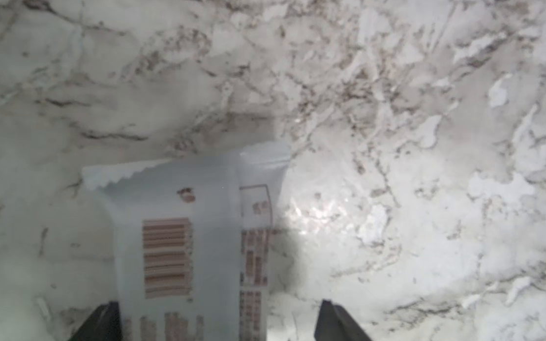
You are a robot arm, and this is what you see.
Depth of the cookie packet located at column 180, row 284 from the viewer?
The depth is 0.081 m.
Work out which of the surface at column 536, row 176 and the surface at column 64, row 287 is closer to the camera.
The surface at column 64, row 287 is closest.
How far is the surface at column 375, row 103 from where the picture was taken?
Estimated at 0.103 m.
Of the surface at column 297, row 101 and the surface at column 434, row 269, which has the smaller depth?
The surface at column 297, row 101 is nearer.
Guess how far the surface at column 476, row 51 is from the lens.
The surface at column 476, row 51 sits about 0.108 m away.
